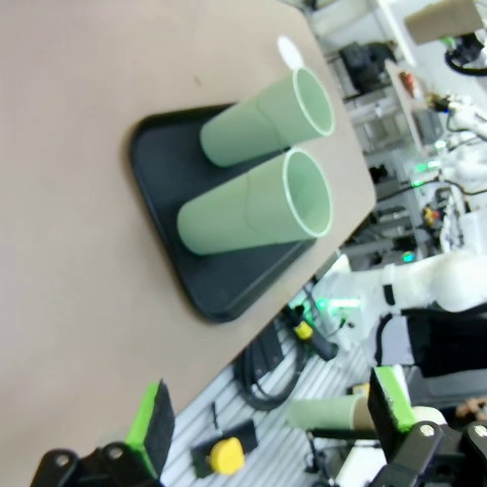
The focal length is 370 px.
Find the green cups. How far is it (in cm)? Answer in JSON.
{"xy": [255, 203], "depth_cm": 33.5}
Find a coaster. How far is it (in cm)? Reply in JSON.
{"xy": [290, 45], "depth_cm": 76.2}
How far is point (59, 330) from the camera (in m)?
0.294
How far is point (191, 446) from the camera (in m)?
0.545
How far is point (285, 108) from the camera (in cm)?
37.8
